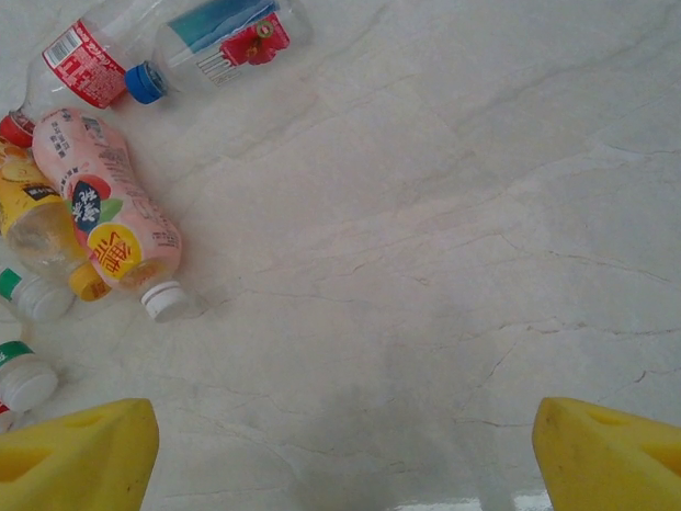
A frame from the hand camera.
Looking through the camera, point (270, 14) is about 0.331 m away.
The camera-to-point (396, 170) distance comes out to 0.339 m.
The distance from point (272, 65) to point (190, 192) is 0.134 m.
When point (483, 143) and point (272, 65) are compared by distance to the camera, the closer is point (483, 143).
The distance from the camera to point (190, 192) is 0.382 m.
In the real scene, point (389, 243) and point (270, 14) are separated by 0.199 m, point to point.
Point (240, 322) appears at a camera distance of 0.353 m.
